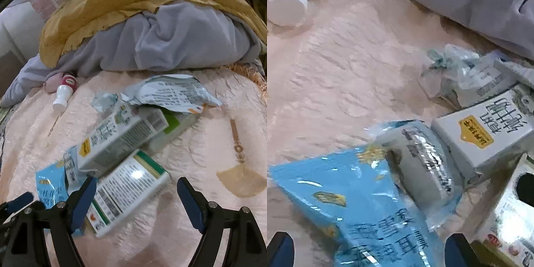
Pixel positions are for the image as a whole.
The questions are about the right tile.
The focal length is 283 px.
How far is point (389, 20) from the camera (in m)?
0.28
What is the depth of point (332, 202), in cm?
15.1
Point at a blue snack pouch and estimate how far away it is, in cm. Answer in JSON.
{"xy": [373, 237], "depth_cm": 14.4}
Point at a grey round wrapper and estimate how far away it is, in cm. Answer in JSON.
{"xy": [426, 164], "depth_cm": 17.5}
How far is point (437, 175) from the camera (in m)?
0.17
